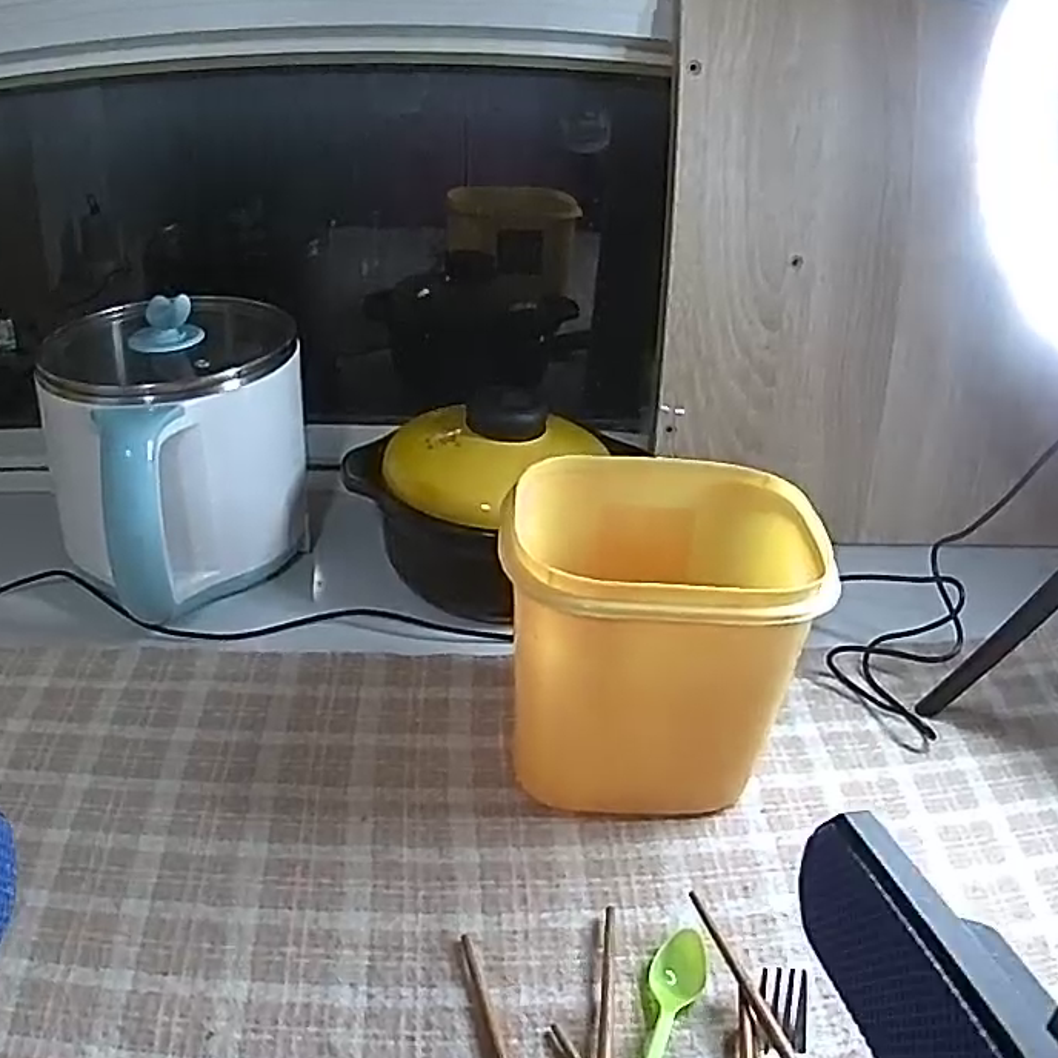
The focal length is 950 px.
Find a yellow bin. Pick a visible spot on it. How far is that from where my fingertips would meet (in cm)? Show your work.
Where the fingertips would meet: at (396, 792), depth ~ 13.1 cm
Yellow bin: at (672, 589), depth ~ 35.8 cm
Ahead = object depth - fingertip depth = 35.8 - 13.1 = 22.7 cm
Right of the fingertips ~ 10.7 cm
Down from the fingertips ~ -1.7 cm
Distance = sqrt(ahead**2 + right**2 + down**2) = sqrt(22.7**2 + 10.7**2 + (-1.7)**2) = 25.2 cm
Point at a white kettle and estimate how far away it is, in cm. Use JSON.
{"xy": [168, 408], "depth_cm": 50.5}
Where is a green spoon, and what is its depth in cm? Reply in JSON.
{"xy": [682, 964], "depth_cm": 35.7}
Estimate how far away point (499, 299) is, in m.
0.70
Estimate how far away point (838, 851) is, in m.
0.09
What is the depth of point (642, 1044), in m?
0.33
